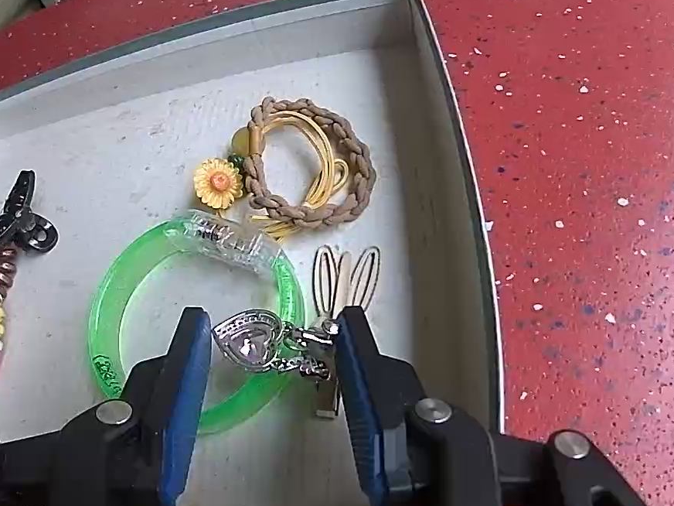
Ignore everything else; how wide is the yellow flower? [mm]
18
